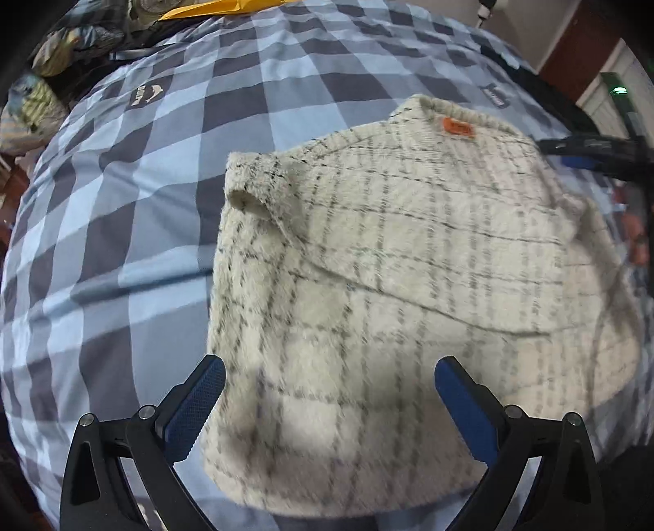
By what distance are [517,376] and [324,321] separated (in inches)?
5.44

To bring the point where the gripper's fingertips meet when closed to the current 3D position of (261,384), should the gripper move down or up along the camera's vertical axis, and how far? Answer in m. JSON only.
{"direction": "down", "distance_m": 0.021}

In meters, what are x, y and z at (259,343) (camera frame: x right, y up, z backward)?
(-0.040, -0.033, -0.132)

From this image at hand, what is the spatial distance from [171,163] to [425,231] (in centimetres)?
24.9

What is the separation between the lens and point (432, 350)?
0.137 m

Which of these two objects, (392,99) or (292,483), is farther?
(392,99)

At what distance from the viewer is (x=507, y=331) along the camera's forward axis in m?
0.141

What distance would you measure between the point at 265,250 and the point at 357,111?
0.208m

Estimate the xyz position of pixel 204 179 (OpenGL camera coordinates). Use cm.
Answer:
(-11.5, 9.4, -19.6)

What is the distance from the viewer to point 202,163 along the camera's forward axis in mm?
202

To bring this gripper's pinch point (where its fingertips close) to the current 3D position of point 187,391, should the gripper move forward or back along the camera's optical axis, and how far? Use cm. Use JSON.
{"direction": "back", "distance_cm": 5.7}

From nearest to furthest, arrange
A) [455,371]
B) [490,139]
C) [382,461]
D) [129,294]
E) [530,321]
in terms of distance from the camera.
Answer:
[455,371], [382,461], [530,321], [129,294], [490,139]

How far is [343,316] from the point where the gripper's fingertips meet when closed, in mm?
21

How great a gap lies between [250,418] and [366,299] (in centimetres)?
9.6

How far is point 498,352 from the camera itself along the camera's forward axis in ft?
0.446

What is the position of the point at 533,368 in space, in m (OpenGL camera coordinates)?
(0.146, -0.062, -0.131)

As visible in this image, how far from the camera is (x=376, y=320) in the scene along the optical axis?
0.468 ft

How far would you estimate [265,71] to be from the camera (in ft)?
0.832

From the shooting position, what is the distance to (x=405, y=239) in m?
0.160

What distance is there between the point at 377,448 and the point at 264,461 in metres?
0.063

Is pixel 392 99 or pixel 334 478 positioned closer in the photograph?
pixel 334 478

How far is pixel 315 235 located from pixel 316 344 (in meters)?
0.068

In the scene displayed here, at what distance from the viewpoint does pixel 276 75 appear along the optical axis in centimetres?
25.1

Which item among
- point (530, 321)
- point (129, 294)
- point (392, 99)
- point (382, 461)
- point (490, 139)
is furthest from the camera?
point (392, 99)

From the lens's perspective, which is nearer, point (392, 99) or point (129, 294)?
point (129, 294)

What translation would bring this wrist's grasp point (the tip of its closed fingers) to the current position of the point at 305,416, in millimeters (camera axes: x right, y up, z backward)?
(-13, -36, 10)

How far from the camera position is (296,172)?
17.2 centimetres
